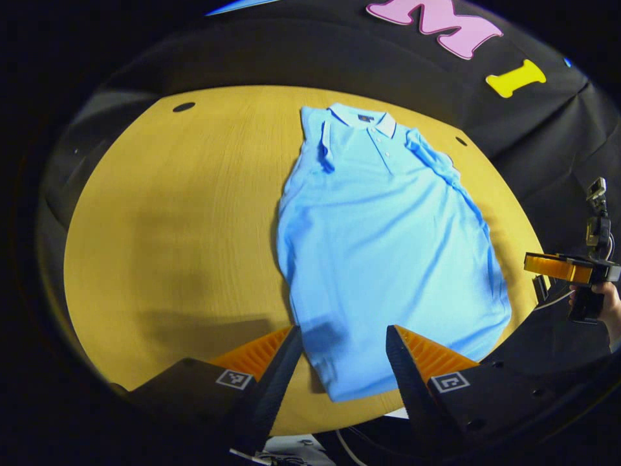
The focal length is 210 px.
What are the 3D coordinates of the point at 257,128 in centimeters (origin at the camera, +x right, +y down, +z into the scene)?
(-10.1, -20.1, 31.3)

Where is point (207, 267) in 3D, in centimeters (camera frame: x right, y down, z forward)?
(-10.2, 3.6, 18.5)

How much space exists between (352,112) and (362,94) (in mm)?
192

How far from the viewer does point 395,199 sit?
28.4 centimetres

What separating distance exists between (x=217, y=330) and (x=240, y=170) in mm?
212

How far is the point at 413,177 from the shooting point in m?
0.33

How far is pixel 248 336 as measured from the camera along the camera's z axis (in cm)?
16.0

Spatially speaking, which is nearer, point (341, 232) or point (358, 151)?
point (341, 232)

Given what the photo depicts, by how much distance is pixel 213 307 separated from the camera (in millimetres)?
167

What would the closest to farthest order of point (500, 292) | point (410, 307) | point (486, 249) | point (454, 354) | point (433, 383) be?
point (433, 383) → point (454, 354) → point (410, 307) → point (500, 292) → point (486, 249)

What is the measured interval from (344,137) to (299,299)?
12.33 inches

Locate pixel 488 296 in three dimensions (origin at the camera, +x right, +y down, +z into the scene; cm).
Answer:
(27.6, 11.7, 22.9)

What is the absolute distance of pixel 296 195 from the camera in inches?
9.50

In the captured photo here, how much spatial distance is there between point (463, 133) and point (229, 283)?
1.03 meters

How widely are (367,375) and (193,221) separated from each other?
253mm

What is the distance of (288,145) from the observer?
300 millimetres

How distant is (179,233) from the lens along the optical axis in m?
0.19

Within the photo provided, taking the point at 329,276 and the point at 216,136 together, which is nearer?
the point at 329,276

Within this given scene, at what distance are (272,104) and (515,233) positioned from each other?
0.72m

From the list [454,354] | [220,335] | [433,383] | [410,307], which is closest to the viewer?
[433,383]

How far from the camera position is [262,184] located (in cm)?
25.0

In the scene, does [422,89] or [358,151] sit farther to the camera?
[422,89]

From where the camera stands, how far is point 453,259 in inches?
9.87
